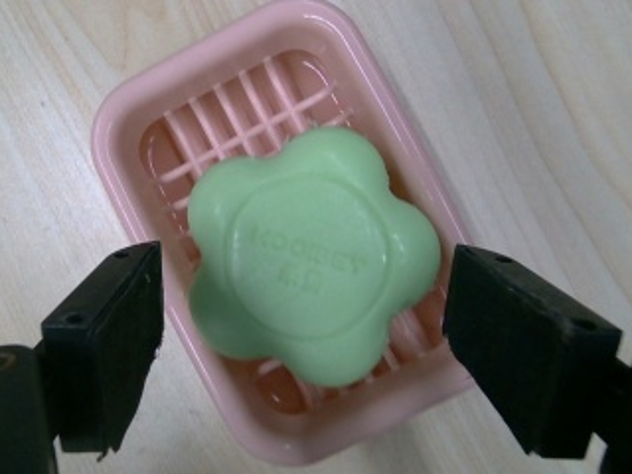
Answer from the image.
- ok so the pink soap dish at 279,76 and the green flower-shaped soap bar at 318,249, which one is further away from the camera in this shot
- The pink soap dish lies farther out.
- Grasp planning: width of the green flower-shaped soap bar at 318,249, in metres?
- Maybe 0.059 metres.
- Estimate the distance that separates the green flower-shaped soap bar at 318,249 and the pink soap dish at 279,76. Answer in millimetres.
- Looks like 64 millimetres.
